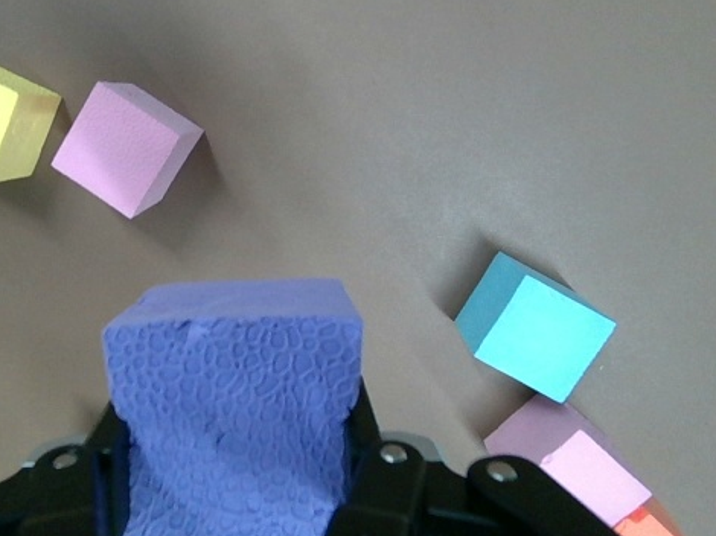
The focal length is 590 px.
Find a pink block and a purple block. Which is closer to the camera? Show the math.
Pink block: pixel (581, 466), depth ≈ 35.3 cm
Purple block: pixel (236, 375), depth ≈ 12.9 cm
Compare the depths: 12.9 < 35.3
Answer: purple block
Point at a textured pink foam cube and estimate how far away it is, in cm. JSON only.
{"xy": [128, 143], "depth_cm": 35.0}
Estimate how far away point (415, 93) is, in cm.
39.3
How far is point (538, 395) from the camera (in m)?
0.408
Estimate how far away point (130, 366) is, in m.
0.131
